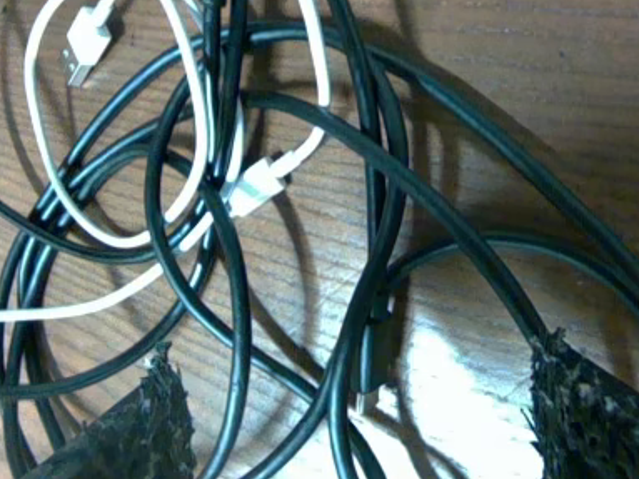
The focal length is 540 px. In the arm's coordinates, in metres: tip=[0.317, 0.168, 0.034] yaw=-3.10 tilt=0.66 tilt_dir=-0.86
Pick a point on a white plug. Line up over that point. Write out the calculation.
White plug: pixel (89, 34)
Going straight down, the gripper lands at: (421, 364)
Offset right in the image ≈ -0.114 m
Offset up in the image ≈ 0.101 m
Image right, in the arm's axes = (cos(yaw), sin(yaw)) = (cos(-3.10), sin(-3.10)) = (-0.999, -0.042)
Image up, in the arm's axes = (-sin(yaw), cos(yaw)) = (0.042, -0.999)
Move = offset right × image right + offset up × image up = -0.114 × (-0.999, -0.042) + 0.101 × (0.042, -0.999) = (0.118, -0.096) m
Target = tip + move = (0.317, 0.168) + (0.118, -0.096) = (0.435, 0.072) m
Distance to move = √(0.118² + (-0.096)²) = 0.152 m
Already lined up (within 0.02 m)? 0.152 ≥ 0.02, so no
